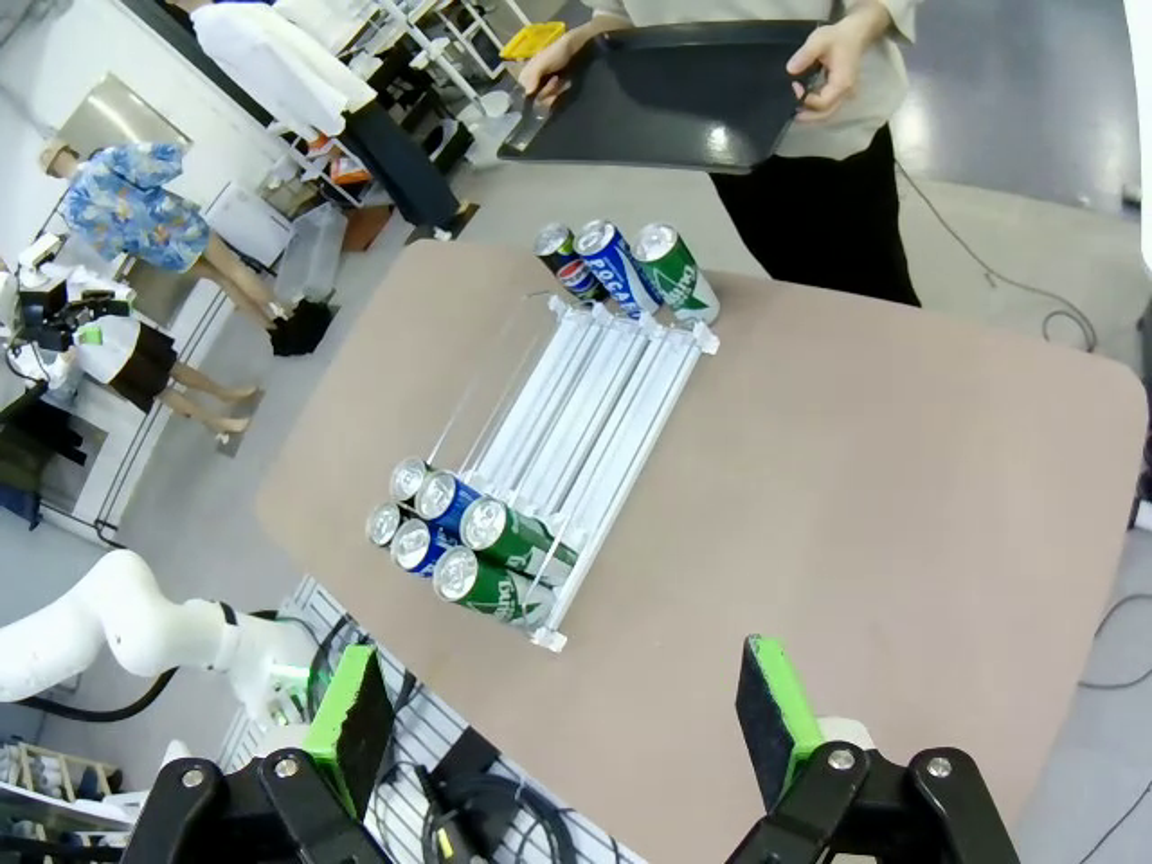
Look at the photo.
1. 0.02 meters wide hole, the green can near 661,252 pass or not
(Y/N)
N.
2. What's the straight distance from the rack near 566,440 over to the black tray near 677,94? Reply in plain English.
About 0.415 meters apart.
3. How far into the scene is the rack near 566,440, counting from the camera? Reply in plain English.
Maybe 0.757 meters.
